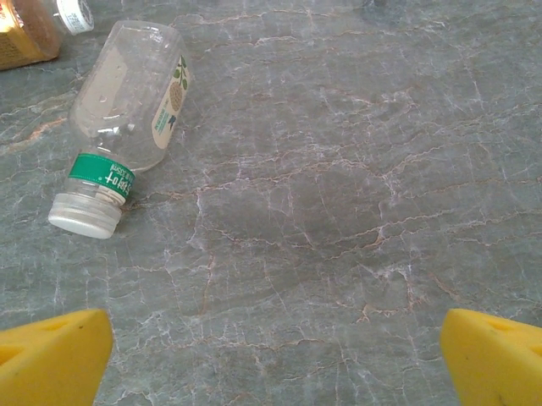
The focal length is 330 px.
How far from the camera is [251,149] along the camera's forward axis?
27.2 centimetres

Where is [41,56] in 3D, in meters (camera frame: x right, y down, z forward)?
(-0.210, -0.130, 0.297)

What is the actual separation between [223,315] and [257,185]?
98mm

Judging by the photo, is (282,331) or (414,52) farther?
(414,52)

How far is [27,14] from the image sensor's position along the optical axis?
0.273m

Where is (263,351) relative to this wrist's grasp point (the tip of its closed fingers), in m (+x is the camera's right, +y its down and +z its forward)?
(-0.007, 0.061, 0.117)

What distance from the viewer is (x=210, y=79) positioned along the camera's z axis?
30.3 centimetres

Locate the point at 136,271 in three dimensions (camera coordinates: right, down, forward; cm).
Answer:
(-9.7, 5.0, 23.2)

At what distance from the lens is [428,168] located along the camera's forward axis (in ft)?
0.858

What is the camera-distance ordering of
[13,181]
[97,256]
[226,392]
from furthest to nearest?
[13,181] → [97,256] → [226,392]

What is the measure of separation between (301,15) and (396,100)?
13.7cm

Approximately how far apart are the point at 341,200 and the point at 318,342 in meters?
0.102

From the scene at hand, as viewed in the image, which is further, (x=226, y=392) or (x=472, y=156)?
(x=472, y=156)

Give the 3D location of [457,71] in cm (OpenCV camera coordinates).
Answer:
(16.9, -11.9, 30.2)

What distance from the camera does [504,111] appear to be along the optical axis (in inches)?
11.15

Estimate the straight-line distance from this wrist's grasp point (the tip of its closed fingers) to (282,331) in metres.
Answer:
0.131

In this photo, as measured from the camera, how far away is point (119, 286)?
228 mm

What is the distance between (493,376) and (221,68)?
11.91 inches

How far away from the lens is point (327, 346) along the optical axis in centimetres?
21.0

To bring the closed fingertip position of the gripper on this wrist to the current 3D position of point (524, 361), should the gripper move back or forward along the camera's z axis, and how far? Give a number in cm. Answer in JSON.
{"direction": "back", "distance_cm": 2.9}

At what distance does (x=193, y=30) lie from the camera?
330 millimetres

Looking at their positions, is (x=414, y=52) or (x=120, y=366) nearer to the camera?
(x=120, y=366)

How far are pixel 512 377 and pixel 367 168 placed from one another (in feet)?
0.676

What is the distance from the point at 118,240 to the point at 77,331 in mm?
175

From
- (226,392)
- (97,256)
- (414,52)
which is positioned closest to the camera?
(226,392)

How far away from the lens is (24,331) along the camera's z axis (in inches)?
3.02

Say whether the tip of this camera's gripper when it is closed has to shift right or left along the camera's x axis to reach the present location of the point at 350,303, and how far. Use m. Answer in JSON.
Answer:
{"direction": "right", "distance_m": 0.050}
